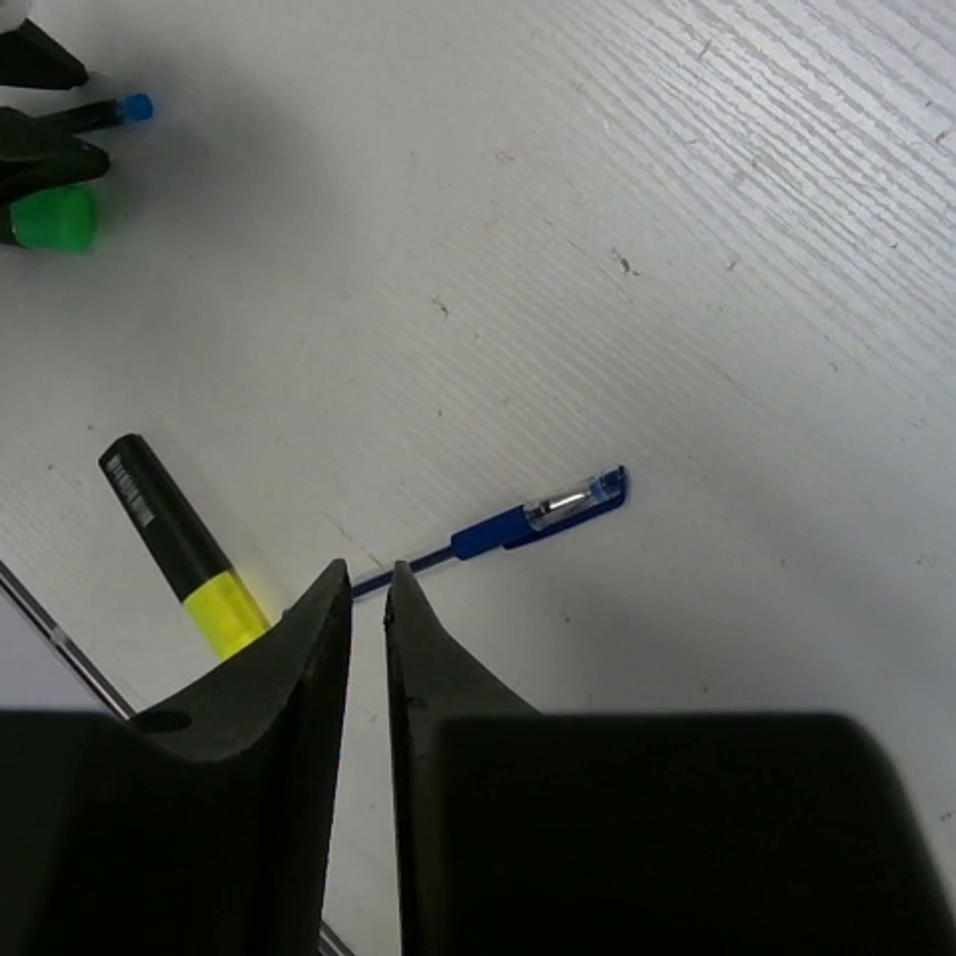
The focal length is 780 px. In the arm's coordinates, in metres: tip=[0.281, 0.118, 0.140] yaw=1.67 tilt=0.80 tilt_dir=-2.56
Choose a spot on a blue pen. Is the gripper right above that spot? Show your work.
Blue pen: pixel (553, 513)
Where the gripper would land: (546, 472)
Gap right in the picture ≈ 0.005 m
Gap up in the picture ≈ -0.014 m
Picture right, in the arm's axes = (cos(yaw), sin(yaw)) = (cos(1.67), sin(1.67)) = (-0.099, 0.995)
Picture up, in the arm's axes = (-sin(yaw), cos(yaw)) = (-0.995, -0.099)
Move = gap right * picture right + gap up * picture up = 0.005 * (-0.099, 0.995) + (-0.014) * (-0.995, -0.099) = (0.013, 0.006) m
New position = tip + move = (0.281, 0.118) + (0.013, 0.006) = (0.294, 0.124) m
Length of the move = sqrt(0.013^2 + 0.006^2) = 0.014 m
Lined up (within 0.02 m)? 0.014 < 0.02, so yes
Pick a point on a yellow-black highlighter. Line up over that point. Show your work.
Yellow-black highlighter: pixel (204, 579)
Where the gripper would land: (546, 472)
Gap right in the picture ≈ -0.138 m
Gap up in the picture ≈ -0.055 m
Picture right, in the arm's axes = (cos(yaw), sin(yaw)) = (cos(1.67), sin(1.67)) = (-0.099, 0.995)
Picture up, in the arm's axes = (-sin(yaw), cos(yaw)) = (-0.995, -0.099)
Move = gap right * picture right + gap up * picture up = -0.138 * (-0.099, 0.995) + (-0.055) * (-0.995, -0.099) = (0.068, -0.132) m
New position = tip + move = (0.281, 0.118) + (0.068, -0.132) = (0.349, -0.014) m
Length of the move = sqrt(0.068^2 + (-0.132)^2) = 0.148 m
Lined up before moving (within 0.02 m)? 0.148 >= 0.02, so no
